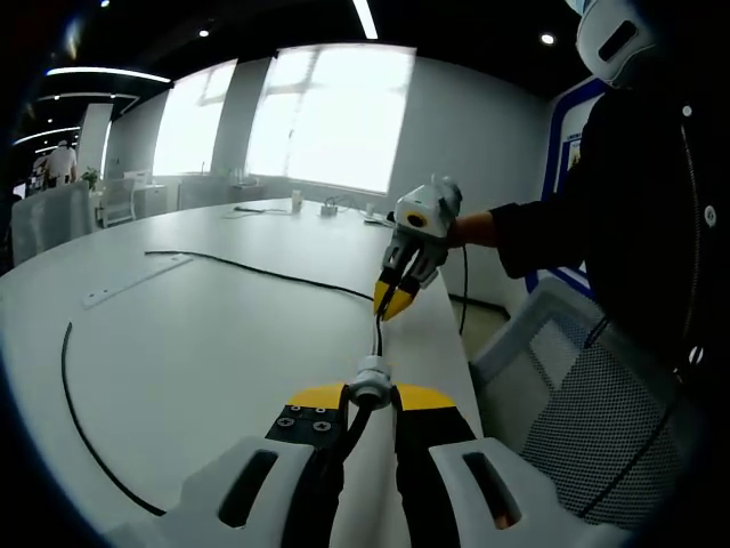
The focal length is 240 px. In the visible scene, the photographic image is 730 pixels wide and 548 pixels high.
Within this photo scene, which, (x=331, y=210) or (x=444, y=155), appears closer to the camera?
(x=331, y=210)

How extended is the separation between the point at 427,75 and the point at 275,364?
2737 millimetres

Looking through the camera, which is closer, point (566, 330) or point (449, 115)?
point (566, 330)

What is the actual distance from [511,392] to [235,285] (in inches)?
17.81

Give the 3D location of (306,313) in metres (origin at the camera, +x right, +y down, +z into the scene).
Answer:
(-0.097, 0.055, 0.357)

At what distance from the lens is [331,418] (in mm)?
79

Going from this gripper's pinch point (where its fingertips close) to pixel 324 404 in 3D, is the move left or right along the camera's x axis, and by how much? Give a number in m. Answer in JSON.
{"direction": "left", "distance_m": 0.022}

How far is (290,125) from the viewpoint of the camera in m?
2.226

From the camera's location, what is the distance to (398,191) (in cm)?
225.5

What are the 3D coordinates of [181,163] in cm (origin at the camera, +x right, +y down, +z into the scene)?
(-283.5, -170.9, 252.0)

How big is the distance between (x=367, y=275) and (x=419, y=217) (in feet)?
0.934

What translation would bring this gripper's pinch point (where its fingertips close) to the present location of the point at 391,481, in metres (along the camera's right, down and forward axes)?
(0.014, 0.105, 0.026)

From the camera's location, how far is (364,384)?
11.3cm

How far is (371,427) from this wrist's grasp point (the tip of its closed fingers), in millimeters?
112

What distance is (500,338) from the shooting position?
0.939 ft

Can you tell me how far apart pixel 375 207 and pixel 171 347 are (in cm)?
231.4

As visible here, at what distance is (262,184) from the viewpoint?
247.6cm

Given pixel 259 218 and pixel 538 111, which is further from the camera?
pixel 538 111

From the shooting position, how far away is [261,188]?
2.426 m

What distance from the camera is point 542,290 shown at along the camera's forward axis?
25.1 cm

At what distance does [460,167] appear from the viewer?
81.01 inches

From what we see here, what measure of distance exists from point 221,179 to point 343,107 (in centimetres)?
149.8

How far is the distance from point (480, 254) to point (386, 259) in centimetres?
239.8

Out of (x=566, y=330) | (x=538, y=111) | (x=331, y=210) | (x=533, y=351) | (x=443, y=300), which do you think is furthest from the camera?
(x=538, y=111)

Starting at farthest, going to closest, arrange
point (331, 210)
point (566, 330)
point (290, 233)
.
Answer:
point (331, 210)
point (290, 233)
point (566, 330)

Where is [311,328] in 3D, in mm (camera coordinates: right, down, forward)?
(-80, 71, 325)

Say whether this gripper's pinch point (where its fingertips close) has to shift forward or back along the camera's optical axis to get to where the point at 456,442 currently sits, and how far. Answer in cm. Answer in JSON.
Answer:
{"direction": "back", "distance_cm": 5.5}
